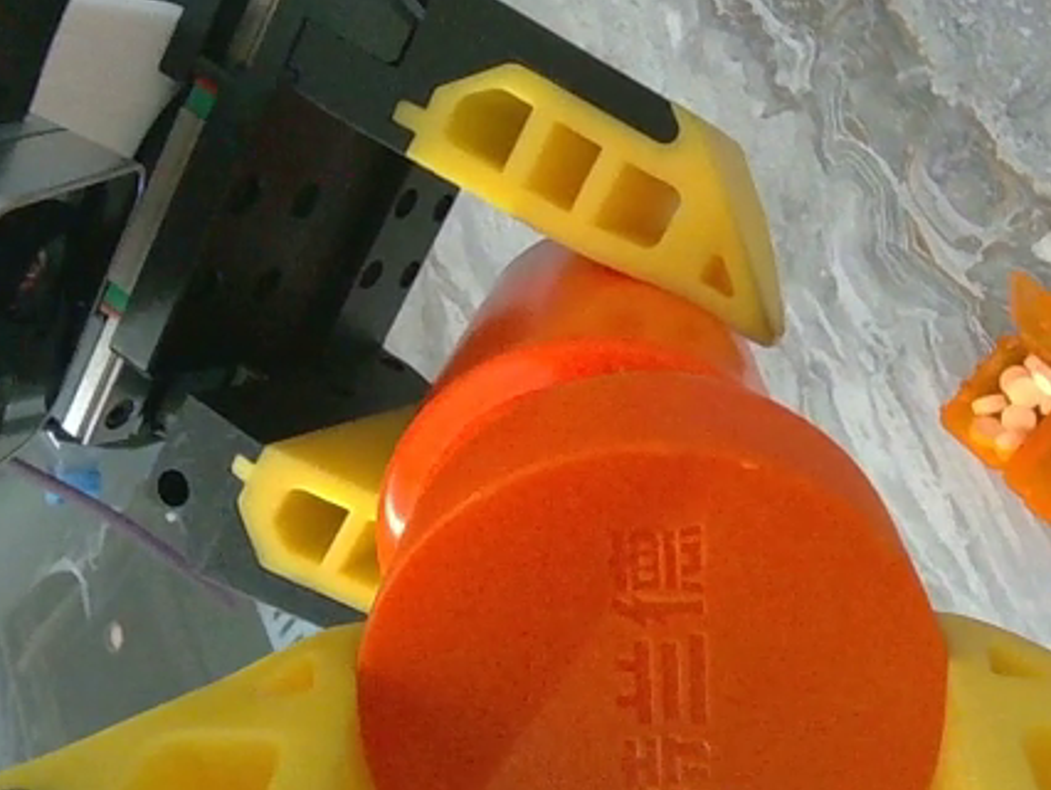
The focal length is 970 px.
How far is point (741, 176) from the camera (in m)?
0.150
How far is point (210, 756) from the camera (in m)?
0.067
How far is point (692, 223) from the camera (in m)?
0.141
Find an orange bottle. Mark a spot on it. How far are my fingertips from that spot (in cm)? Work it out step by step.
Where the fingertips would meet: pixel (645, 682), depth: about 9.3 cm
Orange bottle: pixel (650, 667), depth: about 7.6 cm
Forward = object depth - fingertip depth = 7.6 - 9.3 = -1.7 cm
Right of the fingertips: about 0.0 cm
Down from the fingertips: about -0.8 cm
Total distance = sqrt(forward^2 + right^2 + down^2) = sqrt((-1.7)^2 + 0.0^2 + (-0.8)^2) = 1.9 cm
